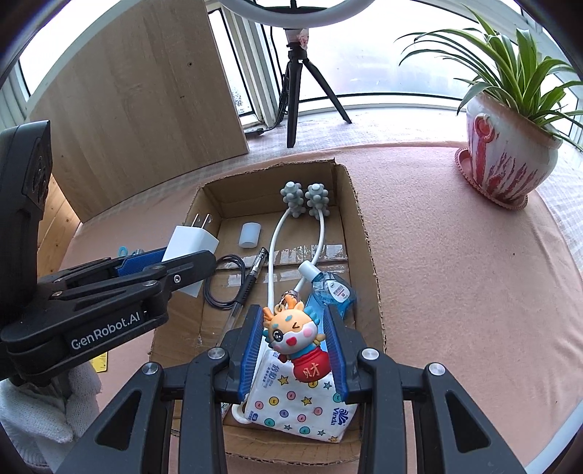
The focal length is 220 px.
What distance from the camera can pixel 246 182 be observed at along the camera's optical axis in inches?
9.70

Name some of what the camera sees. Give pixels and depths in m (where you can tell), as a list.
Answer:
- pen (248, 284): 0.217 m
- coiled black cable (222, 281)
- blue pouch (315, 307)
- small translucent cap (250, 235): 0.245 m
- dragon keychain (294, 337): 0.105 m
- tissue pack (299, 405): 0.124 m

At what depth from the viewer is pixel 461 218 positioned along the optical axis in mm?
226

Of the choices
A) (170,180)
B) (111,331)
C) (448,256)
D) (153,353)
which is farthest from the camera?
(170,180)

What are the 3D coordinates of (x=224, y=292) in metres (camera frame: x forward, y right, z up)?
(0.229, -0.072, -0.042)

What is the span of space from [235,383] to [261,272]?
6.70 inches

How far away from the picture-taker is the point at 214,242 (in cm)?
15.8

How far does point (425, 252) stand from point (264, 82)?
16.73 inches

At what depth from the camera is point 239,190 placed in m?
0.255

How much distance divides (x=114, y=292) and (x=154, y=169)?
0.424 m

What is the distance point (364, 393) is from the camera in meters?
0.062

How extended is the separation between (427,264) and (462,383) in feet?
0.423

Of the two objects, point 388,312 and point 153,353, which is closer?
point 153,353

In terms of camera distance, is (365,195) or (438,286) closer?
(438,286)

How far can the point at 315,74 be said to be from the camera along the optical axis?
303mm

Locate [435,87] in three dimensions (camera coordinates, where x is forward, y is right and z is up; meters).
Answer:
(0.384, 0.381, 0.440)

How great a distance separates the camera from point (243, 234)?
0.813 feet

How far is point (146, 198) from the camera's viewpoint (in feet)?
1.285
